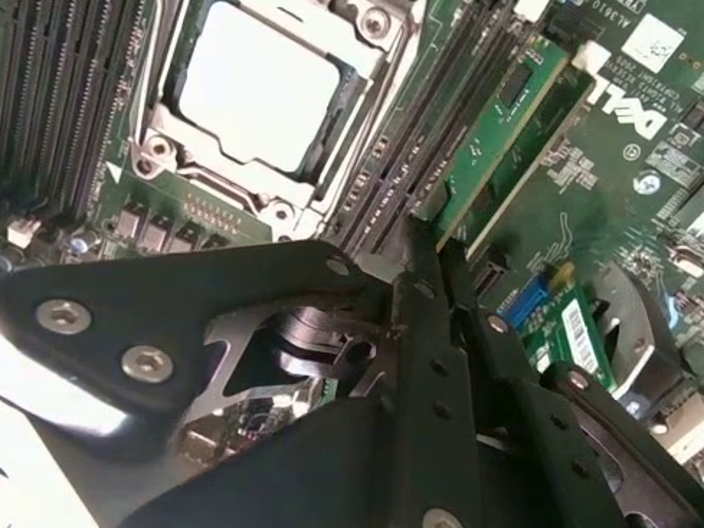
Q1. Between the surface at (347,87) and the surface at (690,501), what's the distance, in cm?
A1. approx 14.0 cm

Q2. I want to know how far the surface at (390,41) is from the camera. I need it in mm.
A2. Somewhere near 168 mm.

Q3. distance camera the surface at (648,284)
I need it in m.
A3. Estimated at 0.194 m.

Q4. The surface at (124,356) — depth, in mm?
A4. It's about 75 mm away.

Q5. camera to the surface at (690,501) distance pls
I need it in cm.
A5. The camera is 9.3 cm from the surface at (690,501).

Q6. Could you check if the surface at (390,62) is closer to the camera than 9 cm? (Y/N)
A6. N

